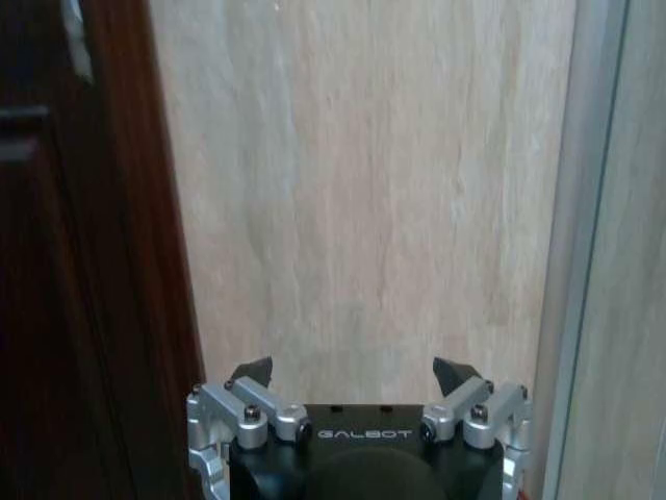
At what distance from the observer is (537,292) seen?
1.656 ft

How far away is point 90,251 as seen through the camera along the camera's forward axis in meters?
0.487

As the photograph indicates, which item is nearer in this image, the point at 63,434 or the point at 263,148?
the point at 263,148

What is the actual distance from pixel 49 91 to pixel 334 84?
0.368 meters

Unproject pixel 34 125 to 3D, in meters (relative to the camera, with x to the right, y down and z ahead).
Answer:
(-0.394, -0.130, 0.444)

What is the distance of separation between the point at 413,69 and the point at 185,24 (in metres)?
0.274

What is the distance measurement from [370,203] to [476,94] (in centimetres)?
17.1

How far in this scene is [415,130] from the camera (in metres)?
0.441

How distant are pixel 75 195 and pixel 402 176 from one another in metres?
0.449

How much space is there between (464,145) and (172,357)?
453mm

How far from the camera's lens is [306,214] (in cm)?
45.3

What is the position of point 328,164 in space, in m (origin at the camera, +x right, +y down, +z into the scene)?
(-0.008, -0.091, 0.441)

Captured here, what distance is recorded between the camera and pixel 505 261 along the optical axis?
49.2 centimetres

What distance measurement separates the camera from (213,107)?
0.413m

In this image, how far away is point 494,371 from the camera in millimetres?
528

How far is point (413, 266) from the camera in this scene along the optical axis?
484mm

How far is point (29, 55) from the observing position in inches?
16.86

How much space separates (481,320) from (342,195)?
25.6 centimetres

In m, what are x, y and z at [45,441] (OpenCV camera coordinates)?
(-0.474, 0.226, 0.555)

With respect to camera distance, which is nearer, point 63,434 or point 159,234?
point 159,234
